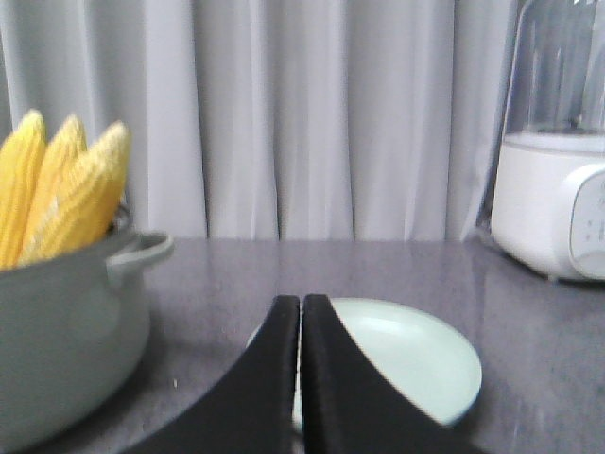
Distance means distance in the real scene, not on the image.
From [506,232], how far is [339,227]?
258mm

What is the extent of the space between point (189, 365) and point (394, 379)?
18.4 centimetres

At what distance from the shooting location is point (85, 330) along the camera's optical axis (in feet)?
1.091

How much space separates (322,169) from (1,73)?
0.532 m

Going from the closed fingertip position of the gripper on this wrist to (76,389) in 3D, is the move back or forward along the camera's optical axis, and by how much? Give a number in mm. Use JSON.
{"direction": "forward", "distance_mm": 209}

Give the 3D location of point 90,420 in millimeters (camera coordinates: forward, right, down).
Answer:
(365, -165, 160)

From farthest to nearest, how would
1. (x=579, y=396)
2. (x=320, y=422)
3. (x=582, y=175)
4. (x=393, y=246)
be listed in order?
1. (x=393, y=246)
2. (x=582, y=175)
3. (x=579, y=396)
4. (x=320, y=422)

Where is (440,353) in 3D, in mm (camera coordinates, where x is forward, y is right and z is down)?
(416, 120, 124)

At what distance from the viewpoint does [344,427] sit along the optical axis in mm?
64

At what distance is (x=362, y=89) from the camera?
0.745 m

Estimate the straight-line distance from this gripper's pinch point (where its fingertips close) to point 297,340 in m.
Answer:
0.025

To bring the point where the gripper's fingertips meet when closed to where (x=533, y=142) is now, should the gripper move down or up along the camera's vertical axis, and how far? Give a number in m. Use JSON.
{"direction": "up", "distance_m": 0.124}

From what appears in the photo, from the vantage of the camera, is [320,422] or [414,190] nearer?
[320,422]

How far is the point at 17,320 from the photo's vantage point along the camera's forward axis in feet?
0.975

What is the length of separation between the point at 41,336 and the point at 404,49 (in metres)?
0.628

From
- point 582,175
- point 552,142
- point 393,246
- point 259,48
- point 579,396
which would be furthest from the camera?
point 393,246

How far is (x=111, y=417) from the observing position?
0.368 metres

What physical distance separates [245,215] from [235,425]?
748mm

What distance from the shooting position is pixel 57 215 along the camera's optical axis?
0.349m

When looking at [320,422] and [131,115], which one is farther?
[131,115]

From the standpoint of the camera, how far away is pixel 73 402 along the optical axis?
12.95 inches

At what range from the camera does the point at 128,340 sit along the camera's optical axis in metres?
0.372

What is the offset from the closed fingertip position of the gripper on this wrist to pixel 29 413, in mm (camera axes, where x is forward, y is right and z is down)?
(187, -178, 101)

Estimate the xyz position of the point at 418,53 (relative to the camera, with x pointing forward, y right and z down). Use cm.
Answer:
(71.7, 17.4, -24.3)

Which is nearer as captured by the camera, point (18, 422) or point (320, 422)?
point (320, 422)

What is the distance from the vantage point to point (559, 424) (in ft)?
1.176

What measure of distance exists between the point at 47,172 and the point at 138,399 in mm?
222
